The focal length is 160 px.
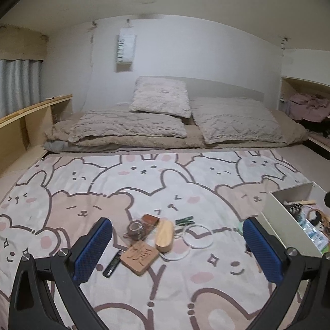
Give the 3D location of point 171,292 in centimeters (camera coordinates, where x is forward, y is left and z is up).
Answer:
(23.3, -0.8, -25.1)

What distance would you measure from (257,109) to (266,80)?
1.657 feet

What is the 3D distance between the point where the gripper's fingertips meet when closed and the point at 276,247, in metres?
0.085

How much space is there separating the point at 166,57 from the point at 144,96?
0.427 meters

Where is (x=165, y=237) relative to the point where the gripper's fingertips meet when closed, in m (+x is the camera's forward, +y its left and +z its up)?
(0.213, 0.009, -0.126)

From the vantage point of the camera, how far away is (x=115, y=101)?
1.109 m

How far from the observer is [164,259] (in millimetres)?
310

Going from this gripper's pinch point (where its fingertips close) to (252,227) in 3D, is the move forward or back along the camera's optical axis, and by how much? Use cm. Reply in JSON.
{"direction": "back", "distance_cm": 4.3}

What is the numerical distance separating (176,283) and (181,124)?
32.68 inches

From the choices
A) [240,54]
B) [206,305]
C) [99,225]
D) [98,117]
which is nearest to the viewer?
[99,225]

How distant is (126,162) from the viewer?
70.4 centimetres

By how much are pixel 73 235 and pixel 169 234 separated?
0.264m

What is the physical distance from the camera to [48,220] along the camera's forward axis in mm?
366

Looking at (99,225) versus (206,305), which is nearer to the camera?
(99,225)

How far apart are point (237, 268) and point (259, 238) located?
0.949 ft

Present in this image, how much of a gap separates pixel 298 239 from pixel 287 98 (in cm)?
161.6

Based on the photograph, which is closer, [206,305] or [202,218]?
[206,305]

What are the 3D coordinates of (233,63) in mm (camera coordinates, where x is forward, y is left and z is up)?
(1043, -564, 887)

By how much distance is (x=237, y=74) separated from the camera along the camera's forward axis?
43.10 inches

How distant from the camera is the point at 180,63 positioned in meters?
1.025

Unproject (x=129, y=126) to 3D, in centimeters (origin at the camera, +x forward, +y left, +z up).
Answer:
(81.7, 19.5, 21.0)

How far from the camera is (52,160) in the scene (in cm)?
66.2

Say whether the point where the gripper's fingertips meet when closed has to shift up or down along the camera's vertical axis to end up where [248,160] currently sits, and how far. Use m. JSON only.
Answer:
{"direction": "up", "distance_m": 0.072}

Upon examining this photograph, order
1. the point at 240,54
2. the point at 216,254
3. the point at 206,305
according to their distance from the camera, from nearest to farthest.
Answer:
the point at 206,305, the point at 216,254, the point at 240,54

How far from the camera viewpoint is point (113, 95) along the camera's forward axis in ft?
3.548

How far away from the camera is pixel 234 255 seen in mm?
301

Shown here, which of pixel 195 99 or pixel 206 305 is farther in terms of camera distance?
pixel 195 99
